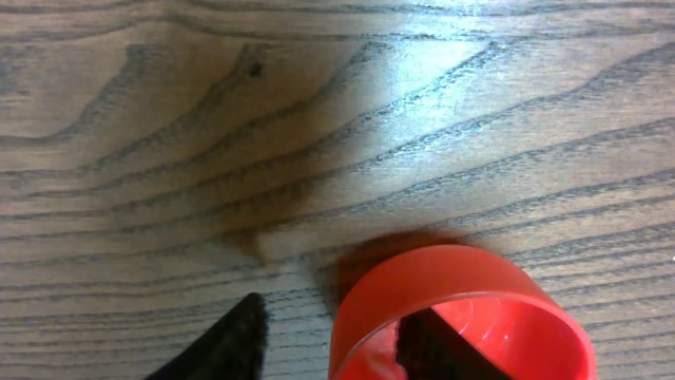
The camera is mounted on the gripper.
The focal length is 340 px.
> If I'm looking through this camera, how far away is the spot at [596, 236]?
Approx. 10.6 cm.
> Could you estimate how far the spot at [349, 87] is from the camera?
Approx. 9.3 cm.
> I want to know how far the spot at [72, 230] is from the camera.
Approx. 10.3 cm.
> How far away does the spot at [603, 271] sit from the point where this was shot?
Approx. 10.9 cm.
> Please report the distance between the lens and the spot at [70, 69].
Approx. 9.1 cm.
